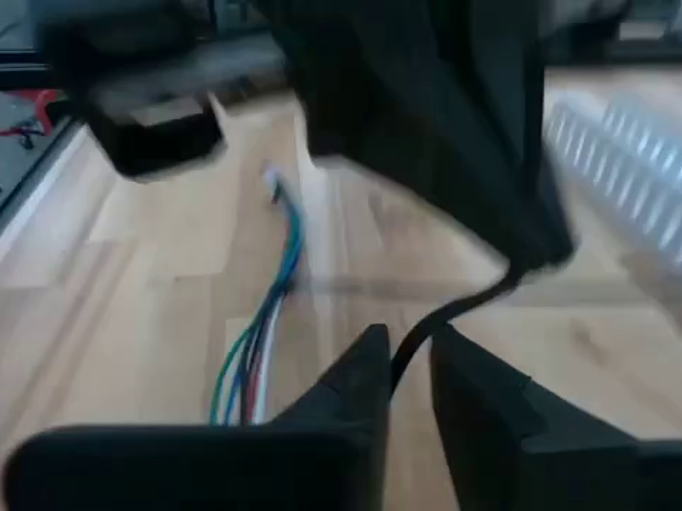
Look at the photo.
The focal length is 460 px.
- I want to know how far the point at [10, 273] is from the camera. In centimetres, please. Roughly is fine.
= 26
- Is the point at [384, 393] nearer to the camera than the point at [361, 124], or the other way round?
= point at [384, 393]
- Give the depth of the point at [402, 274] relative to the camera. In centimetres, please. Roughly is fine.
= 26
